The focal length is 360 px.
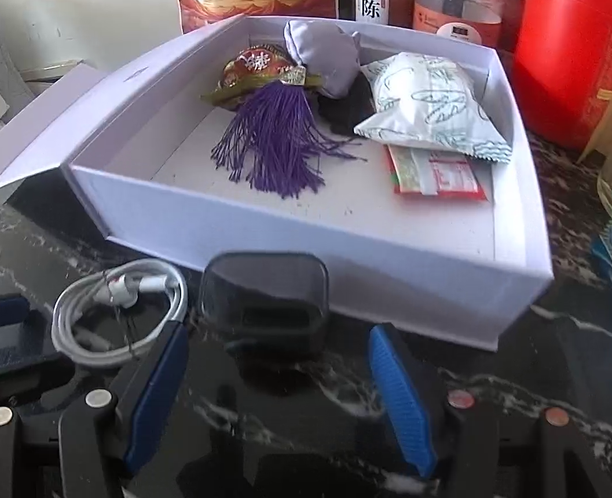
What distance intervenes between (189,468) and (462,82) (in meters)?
0.238

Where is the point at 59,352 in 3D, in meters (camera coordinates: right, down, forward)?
(-0.114, 0.050, 0.133)

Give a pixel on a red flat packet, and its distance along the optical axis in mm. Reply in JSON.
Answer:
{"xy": [436, 176], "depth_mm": 198}

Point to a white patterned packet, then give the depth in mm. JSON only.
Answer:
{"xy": [430, 110], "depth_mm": 176}

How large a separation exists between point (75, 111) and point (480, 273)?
0.310m

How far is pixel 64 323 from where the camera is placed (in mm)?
155

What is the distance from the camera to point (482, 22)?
0.733 ft

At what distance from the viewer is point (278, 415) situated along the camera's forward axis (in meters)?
0.137

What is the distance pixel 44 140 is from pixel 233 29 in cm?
18.9

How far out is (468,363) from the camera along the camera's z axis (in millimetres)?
147

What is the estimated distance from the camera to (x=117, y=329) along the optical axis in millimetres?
160

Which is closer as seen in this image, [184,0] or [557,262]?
[557,262]

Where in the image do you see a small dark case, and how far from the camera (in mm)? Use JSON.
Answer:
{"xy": [263, 302], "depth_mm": 119}

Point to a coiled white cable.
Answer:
(118, 313)

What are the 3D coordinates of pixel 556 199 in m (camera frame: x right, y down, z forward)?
(0.181, -0.033, 0.207)

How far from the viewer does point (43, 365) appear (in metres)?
0.119

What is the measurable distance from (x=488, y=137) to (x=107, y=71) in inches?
31.76

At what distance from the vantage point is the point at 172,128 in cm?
22.5

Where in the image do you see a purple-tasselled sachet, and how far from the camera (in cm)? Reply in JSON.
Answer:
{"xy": [280, 138], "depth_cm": 20.7}

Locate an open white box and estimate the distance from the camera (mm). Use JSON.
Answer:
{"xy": [338, 254], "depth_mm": 130}

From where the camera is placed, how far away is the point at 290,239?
0.432 feet

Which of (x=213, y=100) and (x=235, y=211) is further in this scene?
(x=213, y=100)

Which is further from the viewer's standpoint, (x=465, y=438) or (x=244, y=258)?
(x=244, y=258)
